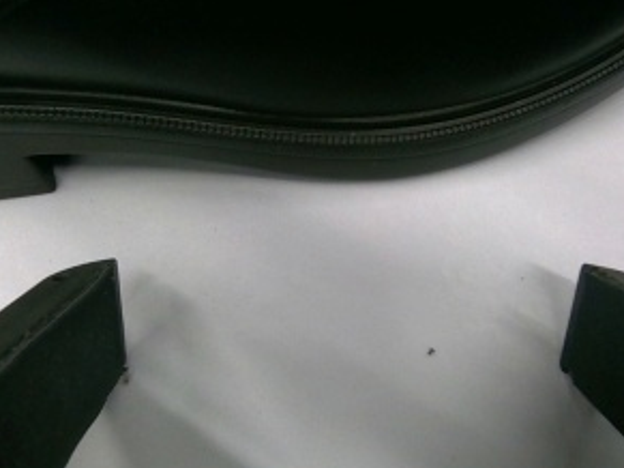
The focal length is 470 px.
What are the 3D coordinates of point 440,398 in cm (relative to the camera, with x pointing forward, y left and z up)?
(12.9, -3.5, -4.6)

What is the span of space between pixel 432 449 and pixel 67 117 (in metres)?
0.129

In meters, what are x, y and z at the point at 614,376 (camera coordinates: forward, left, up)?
(0.088, -0.056, -0.027)

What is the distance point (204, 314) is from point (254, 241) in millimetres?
27

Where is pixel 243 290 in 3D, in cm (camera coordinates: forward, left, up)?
(13.8, 2.1, -1.7)

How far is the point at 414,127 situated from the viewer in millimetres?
136

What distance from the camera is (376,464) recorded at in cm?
12.2

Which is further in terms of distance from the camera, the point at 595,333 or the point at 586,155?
the point at 586,155

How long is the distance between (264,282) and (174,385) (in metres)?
0.039

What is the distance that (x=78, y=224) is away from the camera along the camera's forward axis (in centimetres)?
14.4

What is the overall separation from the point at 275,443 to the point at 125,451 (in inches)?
1.60

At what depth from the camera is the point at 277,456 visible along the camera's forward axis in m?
0.122

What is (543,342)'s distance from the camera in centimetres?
13.5

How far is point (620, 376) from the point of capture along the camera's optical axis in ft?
0.282

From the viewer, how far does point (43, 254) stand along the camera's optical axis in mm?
136

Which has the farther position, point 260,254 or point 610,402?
point 260,254

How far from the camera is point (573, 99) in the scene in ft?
0.472

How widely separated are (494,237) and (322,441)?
81mm

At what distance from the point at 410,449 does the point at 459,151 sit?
8.8 cm

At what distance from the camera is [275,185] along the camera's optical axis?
6.00 inches
